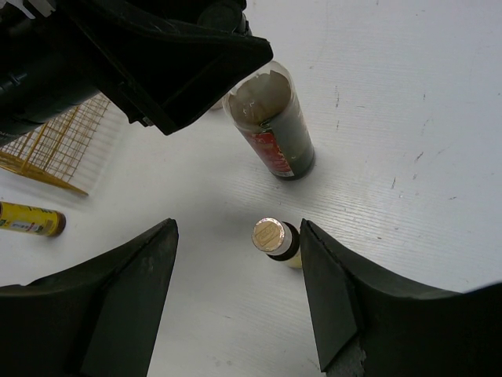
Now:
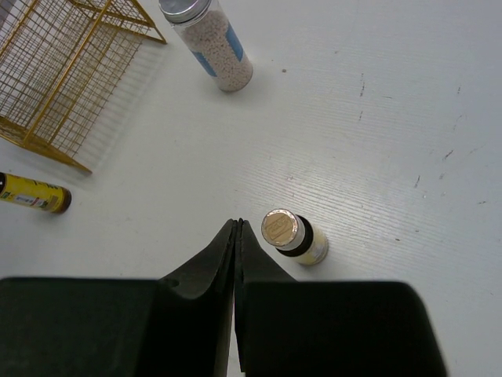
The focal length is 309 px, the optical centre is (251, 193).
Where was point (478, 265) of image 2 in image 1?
[453, 255]
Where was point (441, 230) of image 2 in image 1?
[419, 226]
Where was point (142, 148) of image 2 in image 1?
[133, 168]
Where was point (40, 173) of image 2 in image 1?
[33, 198]
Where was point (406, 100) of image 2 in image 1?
[378, 109]
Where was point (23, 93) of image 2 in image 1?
hidden
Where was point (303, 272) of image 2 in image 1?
[294, 273]
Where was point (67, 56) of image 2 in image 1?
hidden
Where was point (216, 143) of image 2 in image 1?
[205, 159]
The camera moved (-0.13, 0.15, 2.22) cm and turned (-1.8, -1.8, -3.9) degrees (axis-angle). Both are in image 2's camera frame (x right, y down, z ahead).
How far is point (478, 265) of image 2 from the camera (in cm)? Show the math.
Same point in image 1: (453, 255)
Lens distortion: small
With the camera's turn undone = (453, 255) rotated by (1.8, 1.8, 3.9) degrees = (461, 260)
Shift in x = 461 - 478 = -17 px
Pixels from centre = 461 - 251 = 210 px
Depth = (focal length × move right - pixels from centre × move ahead) / shift = (309 × (-0.13) - 210 × 2.22) / (-17) = (-40.17 - 466.2) / (-17) = -506.37 / (-17) = 29.8 cm
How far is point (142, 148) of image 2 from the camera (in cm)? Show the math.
Same point in image 1: (133, 168)
Lens distortion: small
With the camera's turn undone = (133, 168) rotated by (1.8, 1.8, 3.9) degrees = (146, 151)
Shift in x = 146 - 142 = 4 px, too small to triangulate
Estimated depth ≈ 47.8 cm
